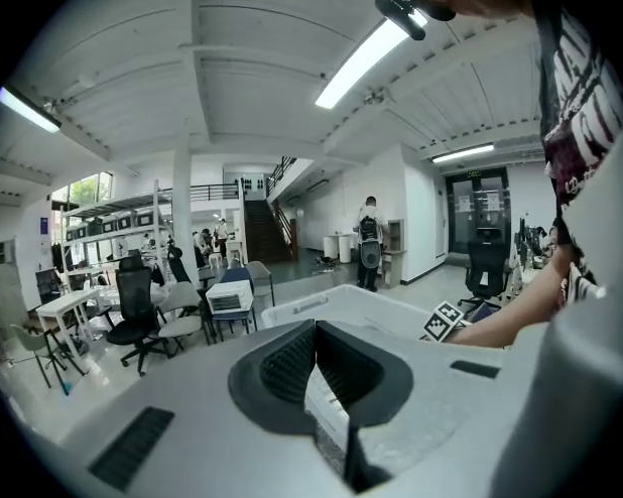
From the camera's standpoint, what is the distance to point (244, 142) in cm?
205.8

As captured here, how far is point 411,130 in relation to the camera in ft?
6.30

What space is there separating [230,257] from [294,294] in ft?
7.55

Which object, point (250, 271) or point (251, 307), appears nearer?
point (251, 307)

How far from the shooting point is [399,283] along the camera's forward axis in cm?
280.2

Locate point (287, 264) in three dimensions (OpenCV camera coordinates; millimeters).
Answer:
(-620, 411, 3936)

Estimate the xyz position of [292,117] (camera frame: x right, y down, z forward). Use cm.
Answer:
(-26.8, -188.3, 175.6)

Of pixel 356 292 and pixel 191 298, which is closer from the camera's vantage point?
pixel 356 292

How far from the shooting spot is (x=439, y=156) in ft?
6.94

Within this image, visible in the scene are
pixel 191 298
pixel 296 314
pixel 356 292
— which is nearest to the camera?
pixel 296 314

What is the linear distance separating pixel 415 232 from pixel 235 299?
326.6 cm

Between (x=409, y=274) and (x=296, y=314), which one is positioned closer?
(x=296, y=314)

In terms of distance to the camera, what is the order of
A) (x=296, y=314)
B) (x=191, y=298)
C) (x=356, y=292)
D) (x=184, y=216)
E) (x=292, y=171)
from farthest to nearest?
(x=292, y=171), (x=184, y=216), (x=191, y=298), (x=356, y=292), (x=296, y=314)

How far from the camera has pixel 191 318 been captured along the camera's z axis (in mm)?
1245

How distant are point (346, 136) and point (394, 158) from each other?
47.33 inches

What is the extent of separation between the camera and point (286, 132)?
213.0 cm

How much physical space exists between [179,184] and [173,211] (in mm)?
397

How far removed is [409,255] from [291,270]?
8.209ft

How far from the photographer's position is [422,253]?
2902mm

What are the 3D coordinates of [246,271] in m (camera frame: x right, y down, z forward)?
(-0.802, 0.282, 1.782)

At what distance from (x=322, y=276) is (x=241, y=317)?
6.030 ft

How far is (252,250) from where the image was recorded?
14.408ft

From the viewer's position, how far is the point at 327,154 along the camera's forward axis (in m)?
2.69
